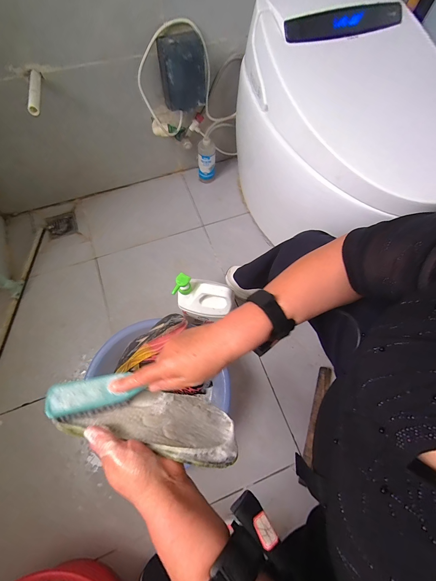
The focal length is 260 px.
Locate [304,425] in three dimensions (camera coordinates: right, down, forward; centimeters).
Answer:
(24.2, 37.9, 71.5)

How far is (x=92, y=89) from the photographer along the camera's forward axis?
2.182ft

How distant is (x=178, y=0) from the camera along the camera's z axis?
2.287 ft

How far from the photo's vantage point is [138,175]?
96.0 cm

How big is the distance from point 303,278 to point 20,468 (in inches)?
33.41

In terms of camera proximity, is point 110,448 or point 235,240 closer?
point 110,448

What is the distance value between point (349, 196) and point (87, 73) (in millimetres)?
694

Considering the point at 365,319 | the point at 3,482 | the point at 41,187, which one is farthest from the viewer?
the point at 41,187

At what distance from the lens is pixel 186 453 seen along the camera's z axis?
0.300 metres

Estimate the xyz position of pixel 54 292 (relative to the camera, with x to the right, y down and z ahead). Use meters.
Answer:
(-0.521, 0.006, 0.814)

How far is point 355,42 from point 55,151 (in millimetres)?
849

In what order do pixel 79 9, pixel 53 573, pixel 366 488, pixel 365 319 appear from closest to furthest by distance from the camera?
pixel 366 488
pixel 365 319
pixel 53 573
pixel 79 9

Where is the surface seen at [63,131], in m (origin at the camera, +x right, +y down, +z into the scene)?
(-0.453, -0.468, 0.750)

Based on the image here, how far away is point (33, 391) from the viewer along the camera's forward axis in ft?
2.373

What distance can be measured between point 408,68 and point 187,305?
0.795 metres

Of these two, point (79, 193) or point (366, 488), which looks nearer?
point (366, 488)

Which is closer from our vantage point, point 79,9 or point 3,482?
point 79,9

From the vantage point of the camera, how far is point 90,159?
0.850 metres

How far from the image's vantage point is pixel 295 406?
736mm

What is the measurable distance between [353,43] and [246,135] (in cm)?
30.4

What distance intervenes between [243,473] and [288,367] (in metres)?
0.307

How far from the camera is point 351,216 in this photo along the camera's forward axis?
0.558 m

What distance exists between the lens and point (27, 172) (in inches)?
32.46
